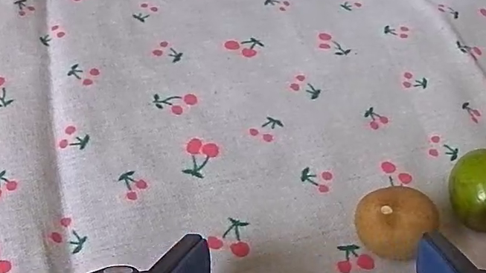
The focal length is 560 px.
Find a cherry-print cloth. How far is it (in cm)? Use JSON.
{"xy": [77, 85], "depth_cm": 21.2}
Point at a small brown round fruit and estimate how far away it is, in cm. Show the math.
Pixel: (395, 216)
Edge pixels: (368, 248), (419, 191)
Size in the image = √((419 − 368)² + (248 − 191)²) = 76 px
Physical size ≈ 2.6 cm
Depth = focal length × physical size / size in the image = 560 × 2.6 / 76 = 19.2 cm
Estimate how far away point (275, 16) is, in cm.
27.2
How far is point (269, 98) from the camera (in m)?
0.23
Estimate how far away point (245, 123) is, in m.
0.22
